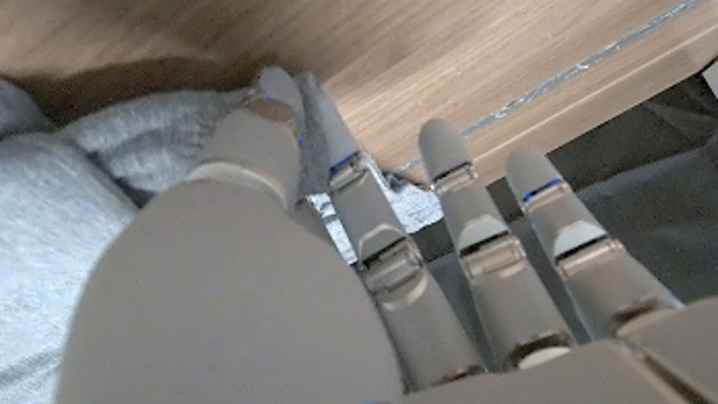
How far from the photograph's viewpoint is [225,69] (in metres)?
0.15

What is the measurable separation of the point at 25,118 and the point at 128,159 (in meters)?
0.02

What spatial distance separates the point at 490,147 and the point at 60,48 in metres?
0.34

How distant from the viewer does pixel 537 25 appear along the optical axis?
9.13 inches

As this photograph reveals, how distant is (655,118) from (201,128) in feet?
1.84

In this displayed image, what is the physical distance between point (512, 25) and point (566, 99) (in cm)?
19.0

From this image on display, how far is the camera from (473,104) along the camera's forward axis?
28.7 centimetres

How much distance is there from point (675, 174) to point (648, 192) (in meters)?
0.03

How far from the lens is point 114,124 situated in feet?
0.38

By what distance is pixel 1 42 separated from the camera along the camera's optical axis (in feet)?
0.33

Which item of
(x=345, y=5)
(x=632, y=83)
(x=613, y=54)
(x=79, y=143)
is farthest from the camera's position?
(x=632, y=83)

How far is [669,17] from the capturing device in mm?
314

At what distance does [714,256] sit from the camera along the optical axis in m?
0.51

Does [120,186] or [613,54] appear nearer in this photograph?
[120,186]

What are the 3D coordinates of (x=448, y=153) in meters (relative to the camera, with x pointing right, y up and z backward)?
(0.027, 0.013, -0.144)

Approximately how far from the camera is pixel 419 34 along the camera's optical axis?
0.605 ft

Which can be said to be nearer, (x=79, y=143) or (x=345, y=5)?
(x=79, y=143)

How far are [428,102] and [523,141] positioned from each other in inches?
8.55

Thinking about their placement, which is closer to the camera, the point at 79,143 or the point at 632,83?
the point at 79,143

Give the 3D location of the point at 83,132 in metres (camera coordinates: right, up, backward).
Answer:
(-0.070, 0.016, -0.114)

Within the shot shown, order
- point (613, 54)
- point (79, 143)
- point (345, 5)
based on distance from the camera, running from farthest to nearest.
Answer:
point (613, 54)
point (345, 5)
point (79, 143)

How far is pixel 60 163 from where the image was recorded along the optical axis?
0.11 meters

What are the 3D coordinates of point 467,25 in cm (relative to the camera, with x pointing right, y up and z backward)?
(4.2, 6.3, -19.9)
